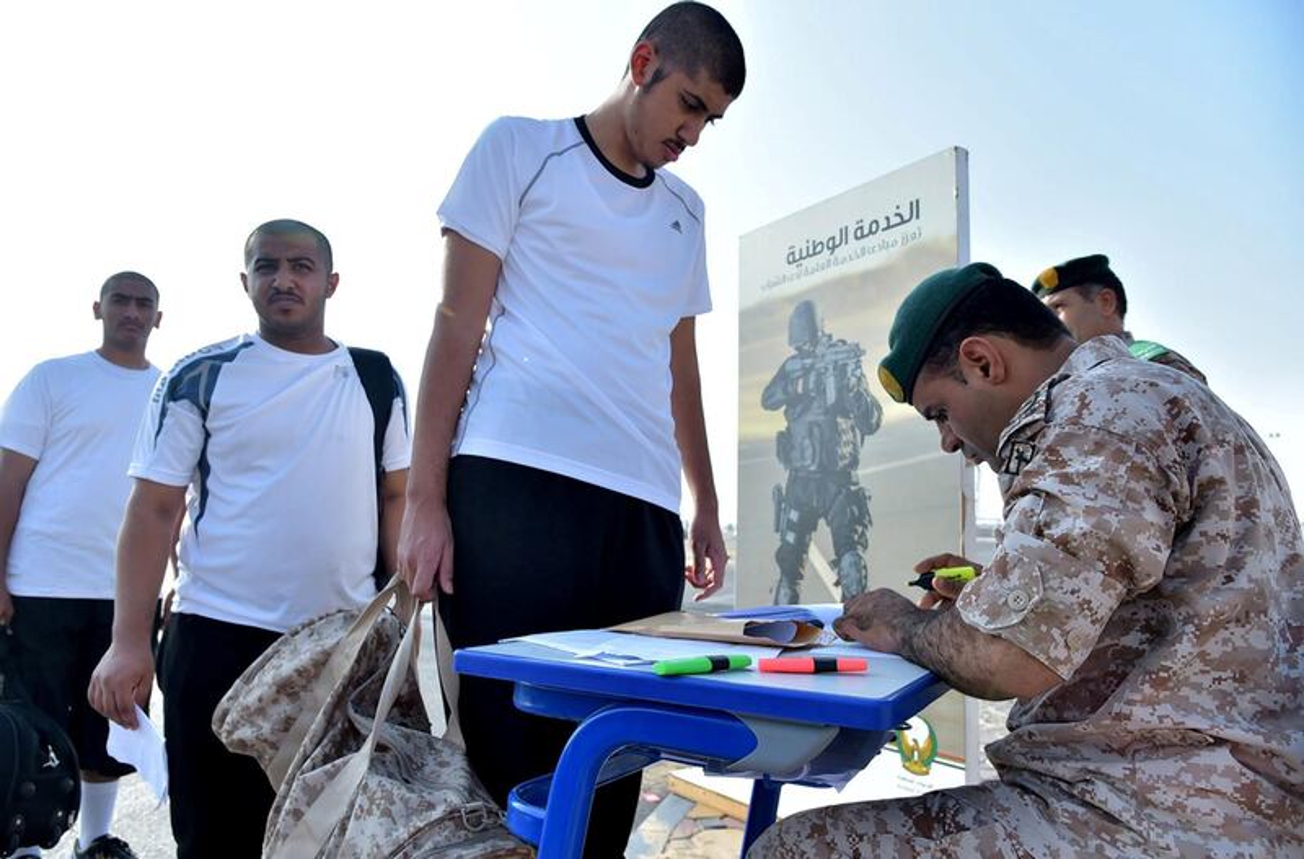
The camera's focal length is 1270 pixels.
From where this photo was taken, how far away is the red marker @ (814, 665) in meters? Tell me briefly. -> That's 1.48 m.
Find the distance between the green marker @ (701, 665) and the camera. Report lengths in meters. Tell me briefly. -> 1.43 m.
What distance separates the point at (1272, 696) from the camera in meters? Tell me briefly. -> The depth is 1.53 m.
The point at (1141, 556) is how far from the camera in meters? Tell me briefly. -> 1.46 m or so.
